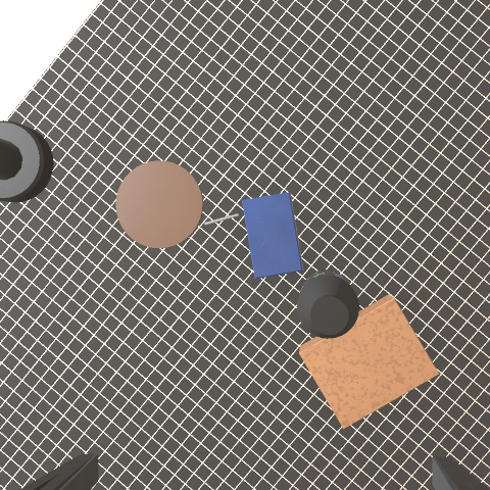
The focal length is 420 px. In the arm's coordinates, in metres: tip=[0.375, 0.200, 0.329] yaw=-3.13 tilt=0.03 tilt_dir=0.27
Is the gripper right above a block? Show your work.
Block: pixel (273, 235)
Where the gripper would land: (302, 308)
Error right in the image ~ -0.035 m
Error up in the image ~ 0.065 m
Image right, in the arm's axes = (cos(yaw), sin(yaw)) = (cos(-3.13), sin(-3.13)) = (-1.000, -0.012)
Image up, in the arm's axes = (-sin(yaw), cos(yaw)) = (0.012, -1.000)
Move = error right * image right + error up * image up = -0.035 * (-1.000, -0.012) + 0.065 * (0.012, -1.000) = (0.036, -0.065) m
Target = tip + move = (0.375, 0.200) + (0.036, -0.065) = (0.411, 0.135) m
Length of the move = sqrt(0.036**2 + (-0.065)**2) = 0.074 m
Lined up (within 0.02 m)? 0.074 >= 0.02, so no
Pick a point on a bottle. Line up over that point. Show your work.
Bottle: pixel (328, 306)
Where the gripper would land: (302, 308)
Error right in the image ~ 0.021 m
Error up in the image ~ 0.007 m
Image right, in the arm's axes = (cos(yaw), sin(yaw)) = (cos(-3.13), sin(-3.13)) = (-1.000, -0.012)
Image up, in the arm's axes = (-sin(yaw), cos(yaw)) = (0.012, -1.000)
Move = error right * image right + error up * image up = 0.021 * (-1.000, -0.012) + 0.007 * (0.012, -1.000) = (-0.021, -0.007) m
Target = tip + move = (0.375, 0.200) + (-0.021, -0.007) = (0.354, 0.193) m
Length of the move = sqrt((-0.021)**2 + (-0.007)**2) = 0.022 m
Lined up already (within 0.02 m)? 0.022 >= 0.02, so no
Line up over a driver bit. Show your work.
Driver bit: pixel (222, 218)
Where the gripper would land: (302, 308)
Error right in the image ~ -0.095 m
Error up in the image ~ 0.084 m
Image right, in the arm's axes = (cos(yaw), sin(yaw)) = (cos(-3.13), sin(-3.13)) = (-1.000, -0.012)
Image up, in the arm's axes = (-sin(yaw), cos(yaw)) = (0.012, -1.000)
Move = error right * image right + error up * image up = -0.095 * (-1.000, -0.012) + 0.084 * (0.012, -1.000) = (0.096, -0.083) m
Target = tip + move = (0.375, 0.200) + (0.096, -0.083) = (0.471, 0.117) m
Length of the move = sqrt(0.096**2 + (-0.083)**2) = 0.127 m
Lined up already (within 0.02 m)? 0.127 >= 0.02, so no
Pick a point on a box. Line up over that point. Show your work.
Box: pixel (369, 362)
Where the gripper would land: (302, 308)
Error right in the image ~ 0.067 m
Error up in the image ~ -0.068 m
Image right, in the arm's axes = (cos(yaw), sin(yaw)) = (cos(-3.13), sin(-3.13)) = (-1.000, -0.012)
Image up, in the arm's axes = (-sin(yaw), cos(yaw)) = (0.012, -1.000)
Move = error right * image right + error up * image up = 0.067 * (-1.000, -0.012) + (-0.068) * (0.012, -1.000) = (-0.068, 0.067) m
Target = tip + move = (0.375, 0.200) + (-0.068, 0.067) = (0.307, 0.267) m
Length of the move = sqrt((-0.068)**2 + 0.067**2) = 0.095 m
Lined up already (within 0.02 m)? 0.095 >= 0.02, so no
